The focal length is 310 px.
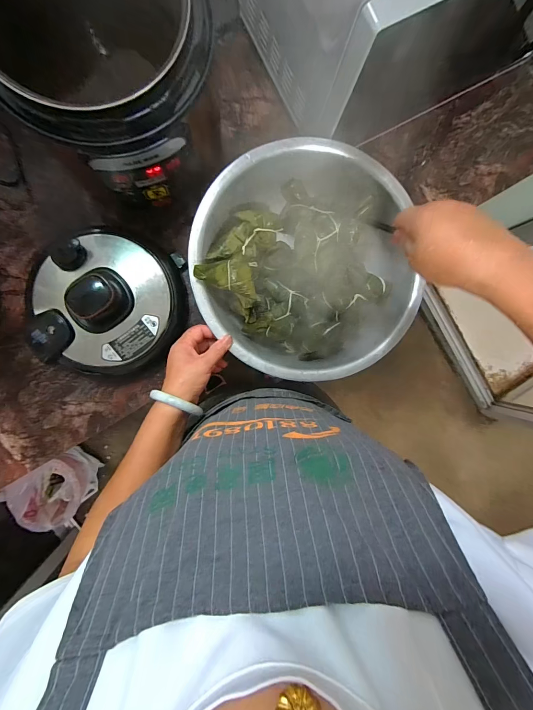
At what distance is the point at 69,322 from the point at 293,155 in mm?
435

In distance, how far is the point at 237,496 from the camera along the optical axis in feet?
0.80

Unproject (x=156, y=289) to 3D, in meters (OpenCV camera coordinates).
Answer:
(-0.182, -0.109, 0.521)

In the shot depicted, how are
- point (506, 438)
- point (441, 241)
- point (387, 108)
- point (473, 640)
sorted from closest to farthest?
1. point (473, 640)
2. point (441, 241)
3. point (387, 108)
4. point (506, 438)

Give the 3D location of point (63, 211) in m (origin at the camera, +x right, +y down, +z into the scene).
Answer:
(-0.361, -0.255, 0.559)

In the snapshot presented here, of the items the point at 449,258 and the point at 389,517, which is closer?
the point at 389,517

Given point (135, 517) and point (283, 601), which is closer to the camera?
point (283, 601)

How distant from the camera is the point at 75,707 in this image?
0.16 meters

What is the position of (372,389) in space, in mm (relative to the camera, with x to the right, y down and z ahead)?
(487, 160, 1447)

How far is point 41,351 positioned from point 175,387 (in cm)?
28.6

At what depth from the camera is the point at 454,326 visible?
52.77 inches

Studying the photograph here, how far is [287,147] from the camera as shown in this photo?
0.46 meters

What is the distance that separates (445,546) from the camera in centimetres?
20.2

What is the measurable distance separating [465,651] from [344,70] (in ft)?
1.76

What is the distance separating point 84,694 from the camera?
0.539 ft

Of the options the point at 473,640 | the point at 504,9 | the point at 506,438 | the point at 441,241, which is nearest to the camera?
the point at 473,640

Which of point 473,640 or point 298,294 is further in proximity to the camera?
point 298,294

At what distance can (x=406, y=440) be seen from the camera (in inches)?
60.42

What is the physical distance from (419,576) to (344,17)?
0.52 m

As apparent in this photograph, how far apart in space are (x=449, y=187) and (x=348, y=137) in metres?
0.22

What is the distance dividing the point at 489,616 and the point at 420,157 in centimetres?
69.8

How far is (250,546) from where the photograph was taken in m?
0.21

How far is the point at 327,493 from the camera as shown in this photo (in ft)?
0.77
